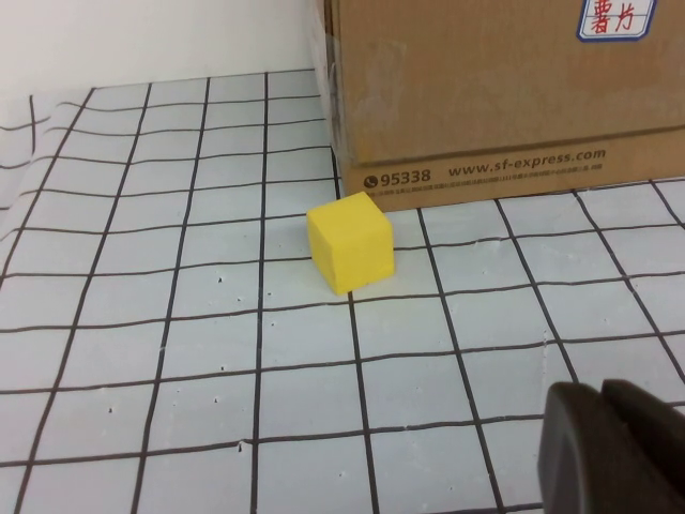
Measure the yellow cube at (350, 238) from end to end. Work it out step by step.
Physical span: about 4.9 cm
Edge pixels: (337, 201), (366, 283)
Span in pixels = sqrt((366 - 337)^2 + (283 - 201)^2) = 87 px
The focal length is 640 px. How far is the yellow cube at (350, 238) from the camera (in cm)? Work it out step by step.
Distance = focal length * physical span / span in pixels = 640 * 4.9 / 87 = 36.0 cm
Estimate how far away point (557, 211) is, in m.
0.398
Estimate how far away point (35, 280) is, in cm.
38.0
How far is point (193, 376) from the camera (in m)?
0.319
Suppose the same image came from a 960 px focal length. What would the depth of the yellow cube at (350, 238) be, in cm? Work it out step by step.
Distance = focal length * physical span / span in pixels = 960 * 4.9 / 87 = 54.1 cm
